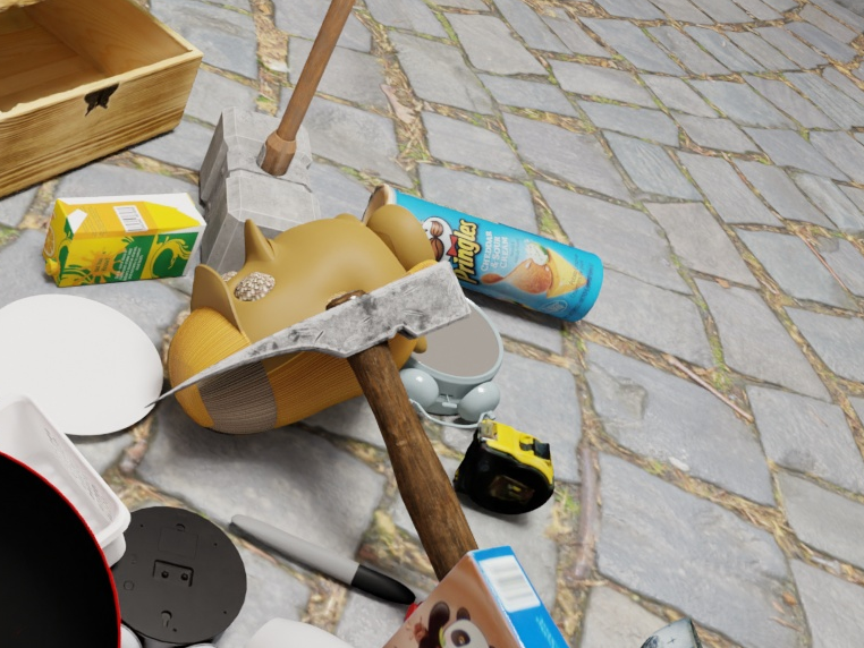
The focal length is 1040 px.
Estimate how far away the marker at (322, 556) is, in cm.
71.5
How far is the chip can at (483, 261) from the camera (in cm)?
99.2
